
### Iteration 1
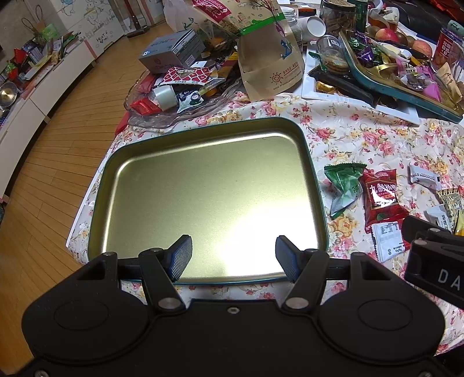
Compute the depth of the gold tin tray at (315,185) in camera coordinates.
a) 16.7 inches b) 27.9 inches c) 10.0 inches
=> c) 10.0 inches
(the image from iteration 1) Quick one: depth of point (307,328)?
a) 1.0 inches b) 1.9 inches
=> b) 1.9 inches

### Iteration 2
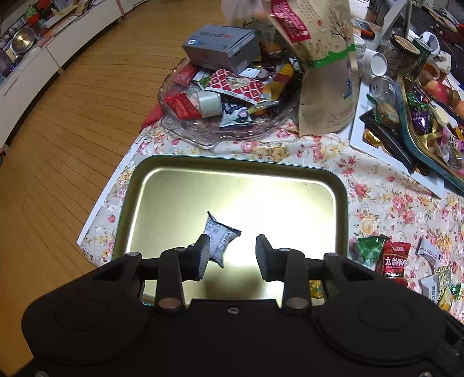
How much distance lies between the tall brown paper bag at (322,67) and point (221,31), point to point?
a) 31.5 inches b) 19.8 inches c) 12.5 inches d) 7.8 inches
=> d) 7.8 inches
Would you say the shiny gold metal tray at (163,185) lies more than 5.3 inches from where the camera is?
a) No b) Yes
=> b) Yes
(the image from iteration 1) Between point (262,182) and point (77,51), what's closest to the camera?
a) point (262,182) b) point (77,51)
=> a) point (262,182)
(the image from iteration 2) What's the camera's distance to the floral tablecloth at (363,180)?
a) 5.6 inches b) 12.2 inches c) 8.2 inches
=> b) 12.2 inches

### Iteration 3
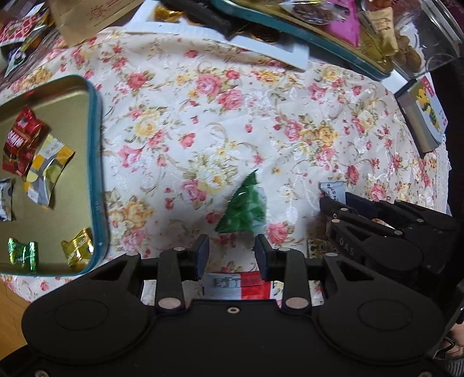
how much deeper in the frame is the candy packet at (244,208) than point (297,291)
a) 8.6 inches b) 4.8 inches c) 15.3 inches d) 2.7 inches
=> b) 4.8 inches
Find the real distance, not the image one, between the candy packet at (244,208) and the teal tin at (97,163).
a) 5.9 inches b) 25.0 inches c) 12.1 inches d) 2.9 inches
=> a) 5.9 inches

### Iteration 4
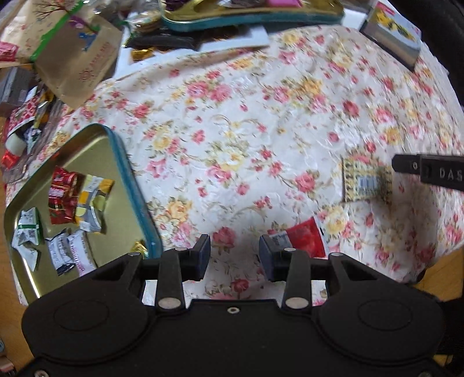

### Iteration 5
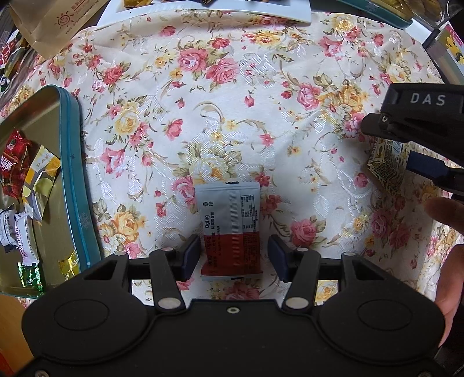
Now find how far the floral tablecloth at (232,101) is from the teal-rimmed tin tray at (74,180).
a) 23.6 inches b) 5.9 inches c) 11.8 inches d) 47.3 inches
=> b) 5.9 inches
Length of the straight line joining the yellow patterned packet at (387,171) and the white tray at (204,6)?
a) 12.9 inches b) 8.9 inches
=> b) 8.9 inches
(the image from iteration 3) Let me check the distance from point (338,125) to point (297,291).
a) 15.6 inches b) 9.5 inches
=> b) 9.5 inches
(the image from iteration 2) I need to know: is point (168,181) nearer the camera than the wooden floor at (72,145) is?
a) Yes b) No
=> a) Yes
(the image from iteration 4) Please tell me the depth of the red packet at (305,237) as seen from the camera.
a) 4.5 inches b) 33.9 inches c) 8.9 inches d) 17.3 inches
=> c) 8.9 inches
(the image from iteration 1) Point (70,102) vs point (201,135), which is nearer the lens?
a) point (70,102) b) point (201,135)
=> b) point (201,135)
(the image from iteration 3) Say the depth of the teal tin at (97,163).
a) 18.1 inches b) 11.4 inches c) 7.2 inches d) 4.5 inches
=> c) 7.2 inches
